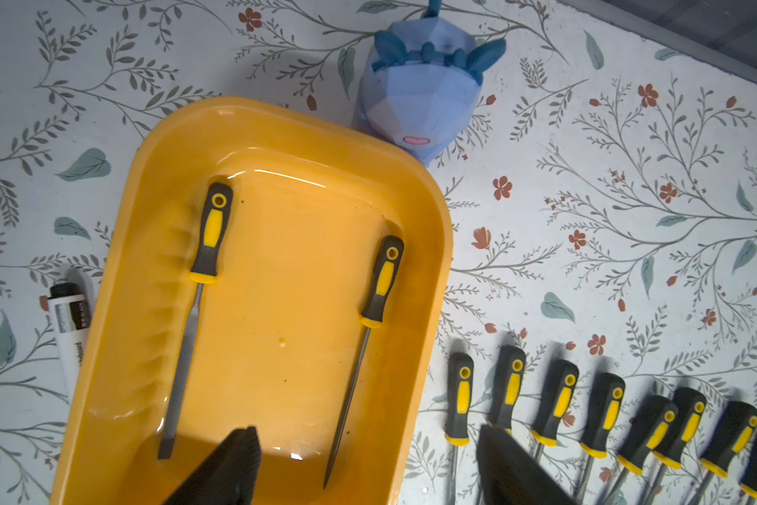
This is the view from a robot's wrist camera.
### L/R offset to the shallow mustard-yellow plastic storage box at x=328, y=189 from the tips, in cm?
My estimate is 2.4 cm to the left.

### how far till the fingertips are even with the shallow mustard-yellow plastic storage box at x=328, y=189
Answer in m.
Roughly 0.156 m.

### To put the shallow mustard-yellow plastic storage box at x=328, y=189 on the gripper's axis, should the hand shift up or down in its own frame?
Shift up.

